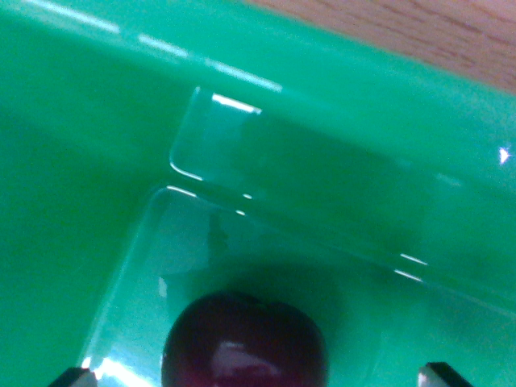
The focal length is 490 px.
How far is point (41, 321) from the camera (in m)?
0.159
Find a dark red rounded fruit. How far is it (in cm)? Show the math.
Position in the image: (230, 340)
Edges: (168, 339), (322, 339)
Size in pixels = 322 - 168 = 154 px
Real size ≈ 5.0 cm
Distance from the camera = focal length · real size / size in pixels = 490 · 5.0 / 154 = 15.9 cm
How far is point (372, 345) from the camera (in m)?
0.186
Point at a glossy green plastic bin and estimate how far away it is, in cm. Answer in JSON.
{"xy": [197, 147], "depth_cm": 18.8}
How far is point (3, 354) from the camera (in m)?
0.146
